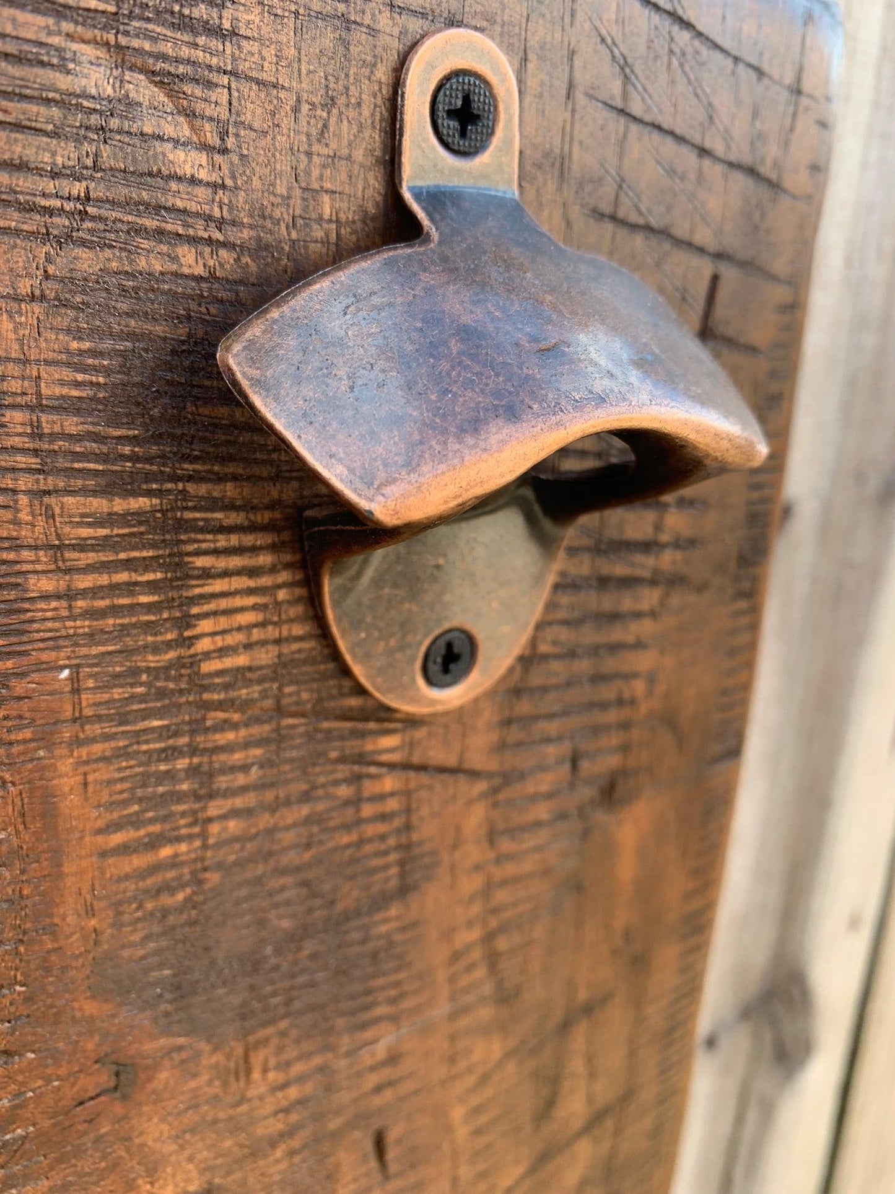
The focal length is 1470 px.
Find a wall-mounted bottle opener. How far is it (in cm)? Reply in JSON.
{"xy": [471, 396], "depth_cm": 15.6}
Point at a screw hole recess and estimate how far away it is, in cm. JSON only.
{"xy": [463, 113], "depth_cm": 17.7}
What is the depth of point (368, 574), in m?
0.186
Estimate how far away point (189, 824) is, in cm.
18.0
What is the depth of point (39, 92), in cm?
15.0
